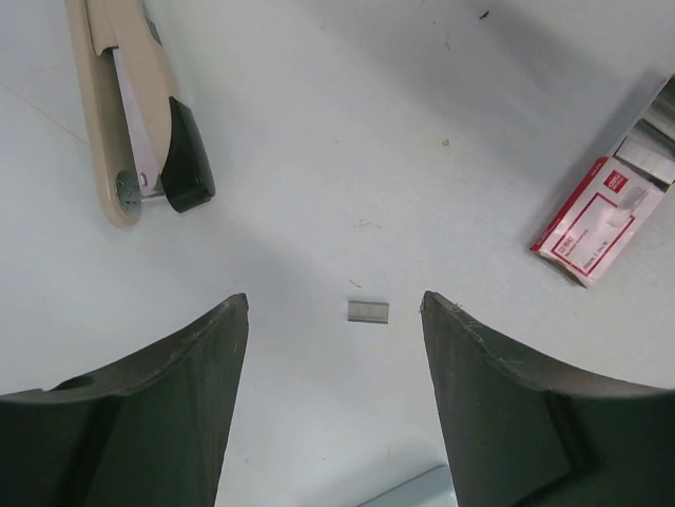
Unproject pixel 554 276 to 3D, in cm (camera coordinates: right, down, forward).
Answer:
(13.1, 1.2, 25.1)

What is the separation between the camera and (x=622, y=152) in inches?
9.09

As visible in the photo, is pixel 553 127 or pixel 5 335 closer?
pixel 553 127

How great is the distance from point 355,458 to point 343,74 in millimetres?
251

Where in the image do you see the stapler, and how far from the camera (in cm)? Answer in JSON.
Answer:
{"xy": [132, 105], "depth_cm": 24.1}

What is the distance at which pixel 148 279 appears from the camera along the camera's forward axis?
0.916ft

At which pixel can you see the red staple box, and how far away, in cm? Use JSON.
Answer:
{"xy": [599, 220], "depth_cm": 23.3}

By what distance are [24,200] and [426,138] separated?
273 mm

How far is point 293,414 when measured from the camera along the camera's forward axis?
0.923 ft

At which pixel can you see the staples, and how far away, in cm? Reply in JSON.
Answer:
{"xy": [368, 312], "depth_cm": 26.6}

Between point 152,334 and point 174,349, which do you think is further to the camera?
point 152,334

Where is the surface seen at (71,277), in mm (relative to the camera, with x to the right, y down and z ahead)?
(-188, 14, 285)

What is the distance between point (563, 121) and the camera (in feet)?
0.79

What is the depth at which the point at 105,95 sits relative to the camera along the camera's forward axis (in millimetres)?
240

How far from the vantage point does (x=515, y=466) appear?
7.3 centimetres

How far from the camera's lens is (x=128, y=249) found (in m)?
0.28

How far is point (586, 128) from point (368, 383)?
205 mm

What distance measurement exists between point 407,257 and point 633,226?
0.422 ft

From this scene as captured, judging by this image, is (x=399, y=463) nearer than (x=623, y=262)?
No

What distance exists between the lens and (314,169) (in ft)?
0.85
